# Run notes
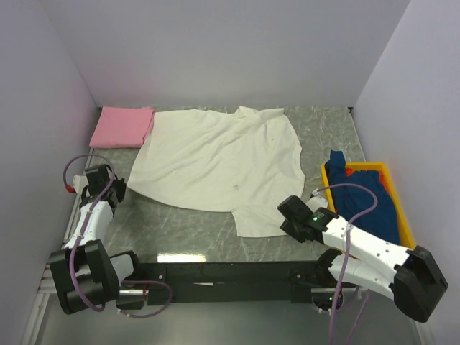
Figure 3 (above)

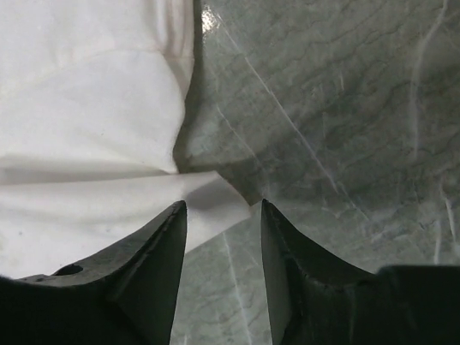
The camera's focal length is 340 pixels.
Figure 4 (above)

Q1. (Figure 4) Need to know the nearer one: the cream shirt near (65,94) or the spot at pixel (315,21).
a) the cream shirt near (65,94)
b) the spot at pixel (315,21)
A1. b) the spot at pixel (315,21)

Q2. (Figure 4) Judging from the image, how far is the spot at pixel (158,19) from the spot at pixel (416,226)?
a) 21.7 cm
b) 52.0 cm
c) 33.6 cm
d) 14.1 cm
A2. d) 14.1 cm

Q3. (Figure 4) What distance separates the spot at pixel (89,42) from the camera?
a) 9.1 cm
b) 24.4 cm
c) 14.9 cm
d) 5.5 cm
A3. c) 14.9 cm

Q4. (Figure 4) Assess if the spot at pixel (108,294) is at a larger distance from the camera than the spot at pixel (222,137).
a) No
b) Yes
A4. a) No

